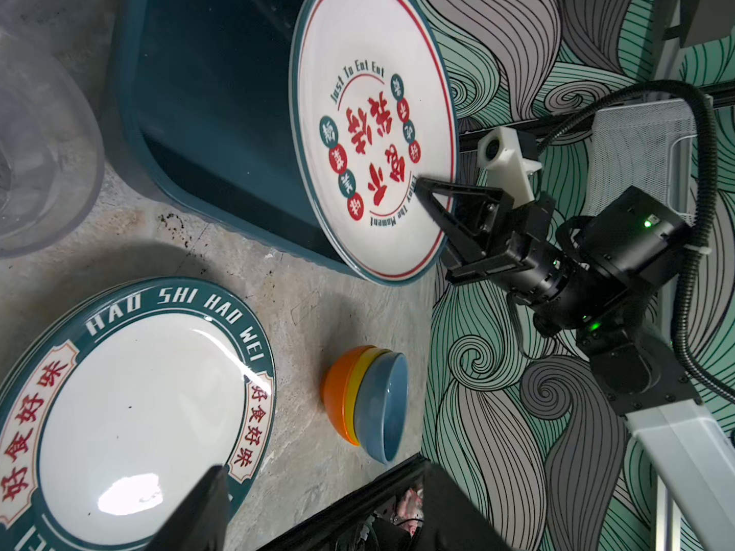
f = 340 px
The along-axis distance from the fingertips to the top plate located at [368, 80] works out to 220 mm.
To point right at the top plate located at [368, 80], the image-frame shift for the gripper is up.
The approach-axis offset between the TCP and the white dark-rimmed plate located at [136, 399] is 123 mm.
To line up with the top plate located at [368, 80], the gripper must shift right.
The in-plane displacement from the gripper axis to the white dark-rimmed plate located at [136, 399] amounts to 131 mm left and 91 mm down.
